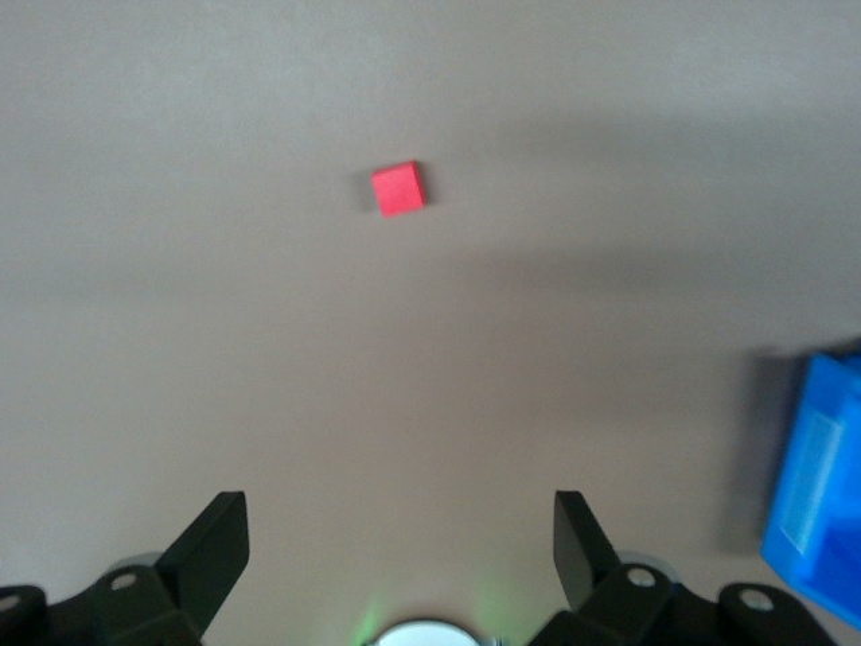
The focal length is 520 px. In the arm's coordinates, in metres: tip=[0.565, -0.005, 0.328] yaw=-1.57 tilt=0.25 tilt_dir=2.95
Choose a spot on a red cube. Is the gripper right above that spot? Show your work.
Red cube: at (400, 187)
Spot straight below the gripper: (440, 275)
Error right in the image: about -0.029 m
Error up in the image: about 0.082 m
Image right, in the arm's axes = (cos(yaw), sin(yaw)) = (cos(-1.57), sin(-1.57)) = (0.001, -1.000)
Image up, in the arm's axes = (-sin(yaw), cos(yaw)) = (1.000, 0.001)
Move = error right * image right + error up * image up = -0.029 * (0.001, -1.000) + 0.082 * (1.000, 0.001) = (0.082, 0.029) m
Target = tip + move = (0.565, -0.005) + (0.082, 0.029) = (0.647, 0.024) m
Distance to move = sqrt(0.082^2 + 0.029^2) = 0.087 m
Lined up (within 0.02 m)? 0.087 >= 0.02, so no
